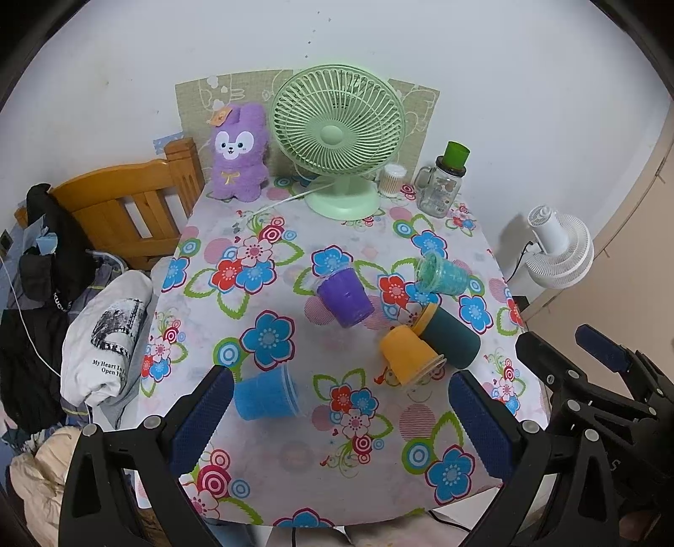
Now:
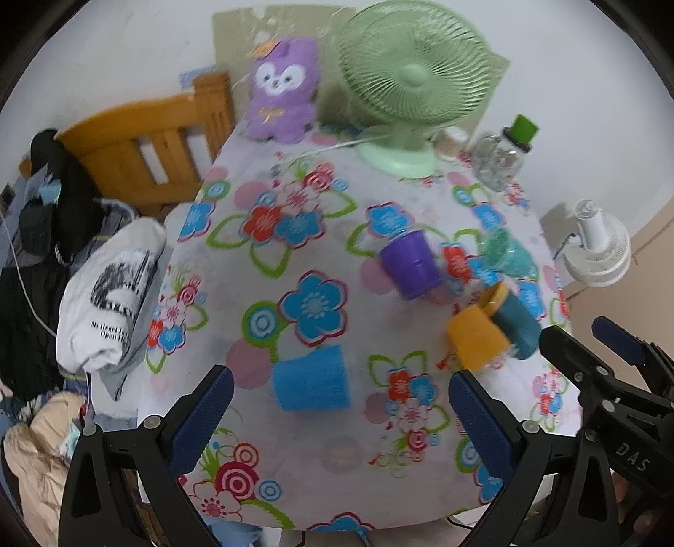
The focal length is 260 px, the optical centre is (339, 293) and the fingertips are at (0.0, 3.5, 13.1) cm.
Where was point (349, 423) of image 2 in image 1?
[300, 430]
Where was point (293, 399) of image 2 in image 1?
[253, 412]
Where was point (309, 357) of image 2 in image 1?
[264, 378]
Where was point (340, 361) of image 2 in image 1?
[289, 379]
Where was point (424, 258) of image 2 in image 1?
[353, 290]
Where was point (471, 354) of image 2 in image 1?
[401, 368]
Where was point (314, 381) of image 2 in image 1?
[269, 397]
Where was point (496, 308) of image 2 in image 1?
[424, 327]
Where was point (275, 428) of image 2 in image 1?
[242, 436]
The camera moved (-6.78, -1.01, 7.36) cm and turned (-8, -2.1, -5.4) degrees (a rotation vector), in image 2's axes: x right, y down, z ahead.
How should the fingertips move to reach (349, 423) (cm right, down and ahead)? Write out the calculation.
In image 1: (300, 430)
Lens distortion: too large to triangulate
Depth ≈ 26.7 cm
Right of the camera ≈ 1.2 cm
Down from the camera ≈ 14.8 cm
From the fingertips = (right, down, depth) - fingertips = (1.2, 14.8, 26.7) - (0.0, 3.5, 13.1) = (1.2, 11.3, 13.6) cm
Between the fingers? no
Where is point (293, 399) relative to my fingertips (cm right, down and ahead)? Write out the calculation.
In image 1: (253, 412)
Lens distortion: too large to triangulate
Depth ≈ 22.7 cm
Right of the camera ≈ -4.3 cm
Down from the camera ≈ 10.1 cm
From the fingertips = (right, down, depth) - fingertips = (-4.3, 10.1, 22.7) - (0.0, 3.5, 13.1) = (-4.3, 6.6, 9.6) cm
Between the fingers? no
